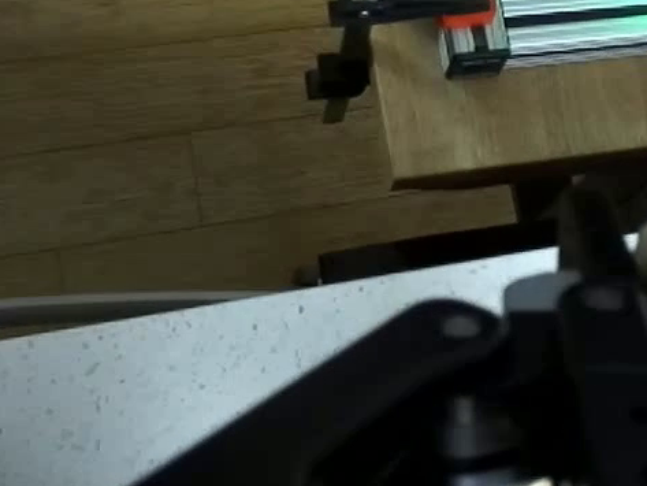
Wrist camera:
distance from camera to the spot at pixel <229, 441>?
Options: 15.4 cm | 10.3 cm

10.3 cm

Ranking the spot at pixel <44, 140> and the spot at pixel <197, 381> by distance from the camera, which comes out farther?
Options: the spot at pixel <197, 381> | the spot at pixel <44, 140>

the spot at pixel <44, 140>

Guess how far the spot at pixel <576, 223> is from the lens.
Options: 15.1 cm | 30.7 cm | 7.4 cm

15.1 cm

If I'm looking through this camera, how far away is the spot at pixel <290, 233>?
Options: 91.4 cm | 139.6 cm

139.6 cm

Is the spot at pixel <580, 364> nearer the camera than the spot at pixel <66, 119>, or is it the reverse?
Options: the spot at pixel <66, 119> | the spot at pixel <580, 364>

the spot at pixel <580, 364>

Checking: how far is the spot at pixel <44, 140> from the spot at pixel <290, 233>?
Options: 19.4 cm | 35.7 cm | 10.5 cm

35.7 cm

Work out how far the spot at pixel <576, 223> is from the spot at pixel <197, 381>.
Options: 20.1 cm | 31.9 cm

31.9 cm

